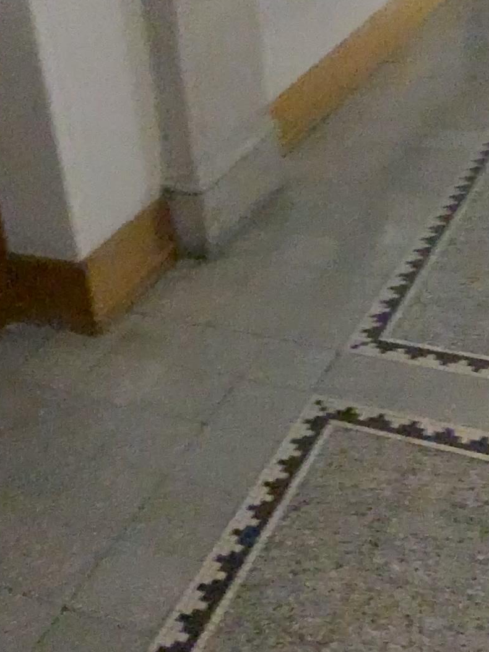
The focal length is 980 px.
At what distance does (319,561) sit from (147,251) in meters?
1.33

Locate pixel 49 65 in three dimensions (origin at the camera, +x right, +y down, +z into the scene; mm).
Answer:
(-502, -669, 2487)

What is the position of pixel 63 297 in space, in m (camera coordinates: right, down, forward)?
(-0.51, -0.08, 2.78)

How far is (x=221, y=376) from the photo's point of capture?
2595mm

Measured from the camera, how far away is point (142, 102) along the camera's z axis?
293 centimetres

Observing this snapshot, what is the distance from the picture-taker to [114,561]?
81.0 inches

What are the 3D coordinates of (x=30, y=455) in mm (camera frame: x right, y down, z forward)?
(-512, 310, 2381)

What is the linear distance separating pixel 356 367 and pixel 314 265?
0.56m

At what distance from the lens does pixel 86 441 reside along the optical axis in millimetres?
2412

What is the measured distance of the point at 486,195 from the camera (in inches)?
133

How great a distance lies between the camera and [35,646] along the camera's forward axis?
1.89m

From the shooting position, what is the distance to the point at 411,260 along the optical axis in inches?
119

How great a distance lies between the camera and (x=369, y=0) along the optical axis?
15.6 feet

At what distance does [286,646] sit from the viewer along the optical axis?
185 centimetres
